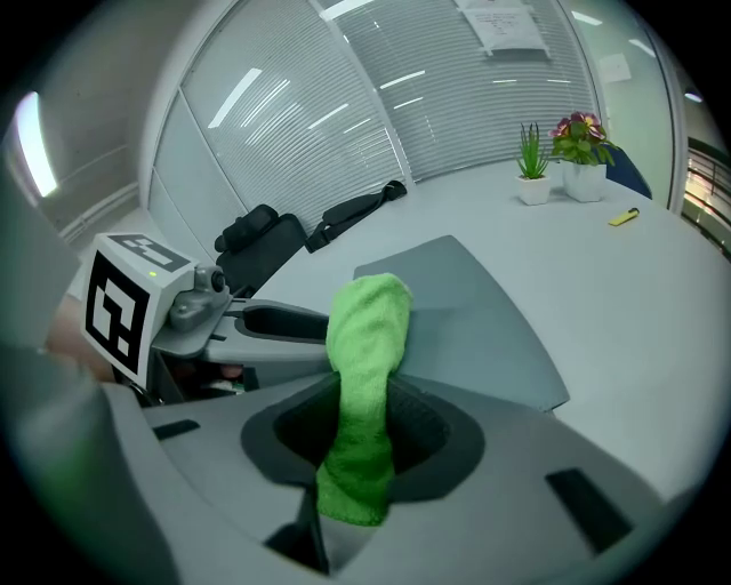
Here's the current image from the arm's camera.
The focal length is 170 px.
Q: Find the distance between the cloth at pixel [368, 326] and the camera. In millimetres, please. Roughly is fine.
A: 105 mm
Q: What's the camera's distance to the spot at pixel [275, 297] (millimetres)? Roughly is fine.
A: 355 mm
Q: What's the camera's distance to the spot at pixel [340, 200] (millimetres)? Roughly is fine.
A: 870 mm
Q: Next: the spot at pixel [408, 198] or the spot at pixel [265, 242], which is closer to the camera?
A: the spot at pixel [408, 198]
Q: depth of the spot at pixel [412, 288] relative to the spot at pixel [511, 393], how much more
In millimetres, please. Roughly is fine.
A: 102 mm
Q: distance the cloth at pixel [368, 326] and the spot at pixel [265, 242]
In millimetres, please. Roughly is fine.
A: 1068 mm
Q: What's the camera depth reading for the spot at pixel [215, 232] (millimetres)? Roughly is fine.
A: 1288 mm
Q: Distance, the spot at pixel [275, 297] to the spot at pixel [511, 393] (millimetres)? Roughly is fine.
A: 399 mm
